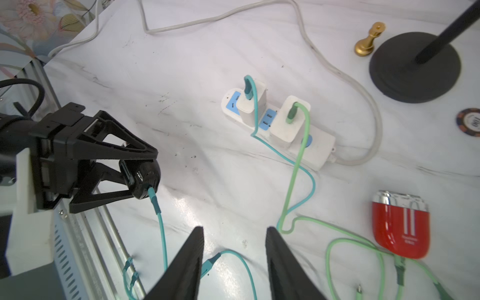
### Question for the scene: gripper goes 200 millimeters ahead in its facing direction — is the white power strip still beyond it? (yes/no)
No.

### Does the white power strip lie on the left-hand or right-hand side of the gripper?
Right.

